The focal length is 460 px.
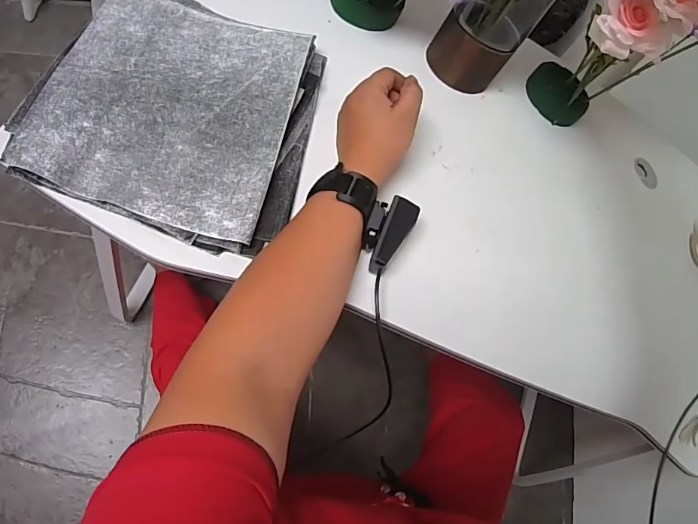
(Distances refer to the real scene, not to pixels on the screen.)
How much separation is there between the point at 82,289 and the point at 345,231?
0.92m

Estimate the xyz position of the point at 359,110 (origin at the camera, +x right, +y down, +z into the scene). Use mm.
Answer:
(10, -143, 423)

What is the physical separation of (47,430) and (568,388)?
1078mm

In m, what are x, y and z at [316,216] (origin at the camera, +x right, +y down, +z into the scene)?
(-0.027, -0.037, 0.377)

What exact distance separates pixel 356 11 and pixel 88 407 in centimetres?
101.4

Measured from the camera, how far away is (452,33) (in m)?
0.51

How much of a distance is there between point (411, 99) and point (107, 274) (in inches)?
25.94

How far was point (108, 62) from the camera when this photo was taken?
16.11 inches

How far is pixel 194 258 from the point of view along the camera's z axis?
1.291ft

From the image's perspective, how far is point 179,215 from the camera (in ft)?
1.28

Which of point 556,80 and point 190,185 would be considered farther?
point 556,80

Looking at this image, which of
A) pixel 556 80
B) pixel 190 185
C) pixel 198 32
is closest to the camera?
pixel 190 185

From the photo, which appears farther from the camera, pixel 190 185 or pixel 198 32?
pixel 198 32

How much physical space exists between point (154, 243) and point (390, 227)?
8.32 inches

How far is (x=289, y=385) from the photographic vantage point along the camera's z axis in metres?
0.32

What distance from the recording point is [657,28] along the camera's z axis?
0.35 m

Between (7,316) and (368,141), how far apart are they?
3.418ft

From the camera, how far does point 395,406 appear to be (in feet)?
3.96

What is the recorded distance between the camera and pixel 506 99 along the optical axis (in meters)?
0.59

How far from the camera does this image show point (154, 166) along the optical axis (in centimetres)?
39.5

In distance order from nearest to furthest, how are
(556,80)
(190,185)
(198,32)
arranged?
(190,185)
(198,32)
(556,80)

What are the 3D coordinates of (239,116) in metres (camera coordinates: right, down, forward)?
(-0.110, -0.144, 0.437)
